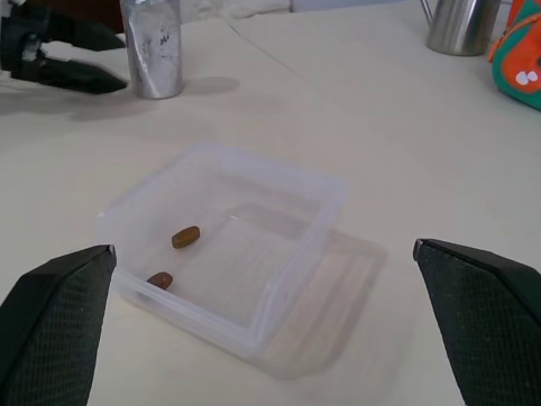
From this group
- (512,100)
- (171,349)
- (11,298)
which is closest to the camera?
(11,298)

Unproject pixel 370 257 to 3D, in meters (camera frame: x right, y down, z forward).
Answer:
(0.063, 0.035, 0.289)

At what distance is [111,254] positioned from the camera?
9.6 centimetres

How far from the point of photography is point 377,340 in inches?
9.36

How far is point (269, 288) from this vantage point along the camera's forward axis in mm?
225

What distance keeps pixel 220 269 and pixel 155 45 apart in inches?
10.58

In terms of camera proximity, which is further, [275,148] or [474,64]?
[474,64]

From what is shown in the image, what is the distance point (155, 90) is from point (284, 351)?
0.330 meters

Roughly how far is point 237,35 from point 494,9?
1.137ft

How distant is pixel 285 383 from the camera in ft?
0.701

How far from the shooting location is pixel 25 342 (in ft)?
0.191

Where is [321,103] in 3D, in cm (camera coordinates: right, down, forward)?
(5.3, -10.6, 48.2)

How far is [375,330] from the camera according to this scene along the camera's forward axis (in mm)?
243

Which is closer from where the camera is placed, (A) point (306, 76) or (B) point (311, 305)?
(B) point (311, 305)

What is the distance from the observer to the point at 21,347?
58 mm

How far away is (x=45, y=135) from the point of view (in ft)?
1.307

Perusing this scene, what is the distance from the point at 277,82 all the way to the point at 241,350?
1.218 feet

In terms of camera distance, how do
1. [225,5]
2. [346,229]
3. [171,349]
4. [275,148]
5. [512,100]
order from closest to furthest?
[171,349] → [346,229] → [275,148] → [512,100] → [225,5]

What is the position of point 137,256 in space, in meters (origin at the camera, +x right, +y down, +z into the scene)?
(-0.085, 0.034, 0.277)

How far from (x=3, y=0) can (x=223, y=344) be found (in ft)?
1.112

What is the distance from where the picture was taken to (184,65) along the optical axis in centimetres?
55.6

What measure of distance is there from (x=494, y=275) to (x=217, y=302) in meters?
0.187

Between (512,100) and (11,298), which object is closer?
(11,298)
